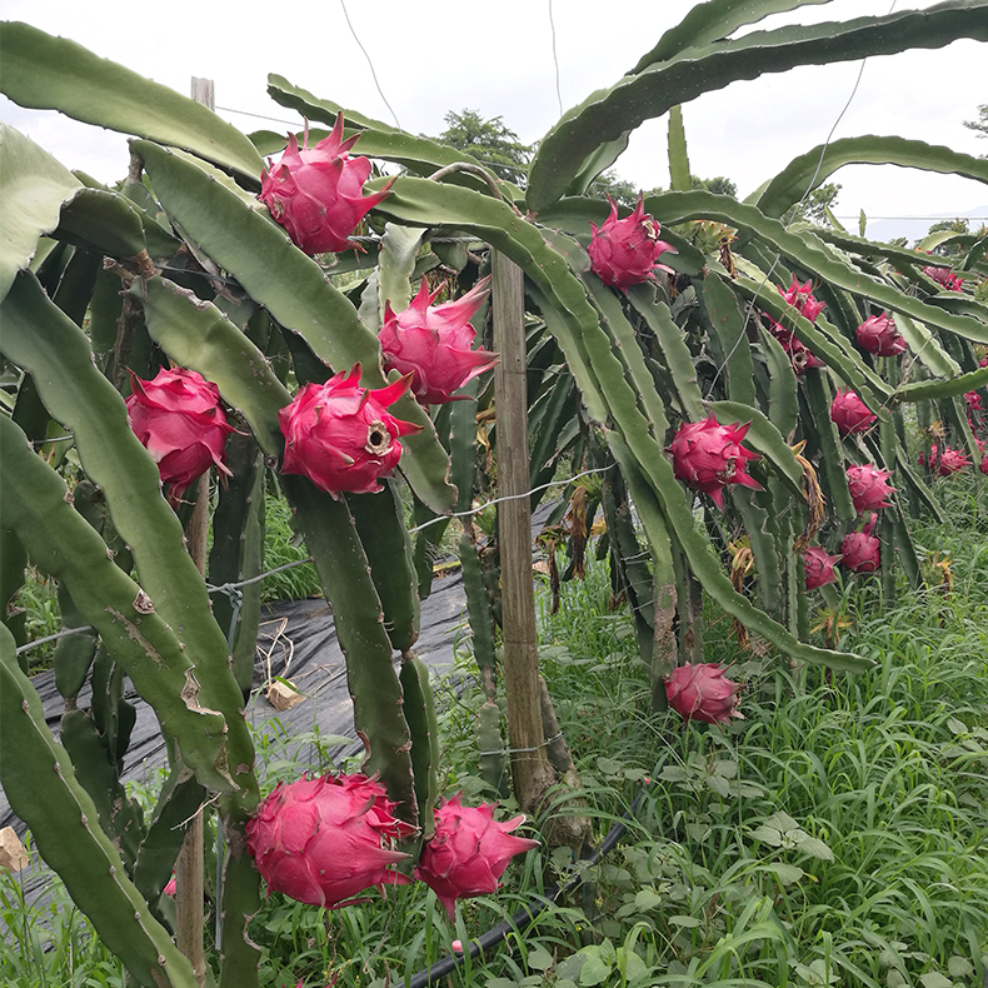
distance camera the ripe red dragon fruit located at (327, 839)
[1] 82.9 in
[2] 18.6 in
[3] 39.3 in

3

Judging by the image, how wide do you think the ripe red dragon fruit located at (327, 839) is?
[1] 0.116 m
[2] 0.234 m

1

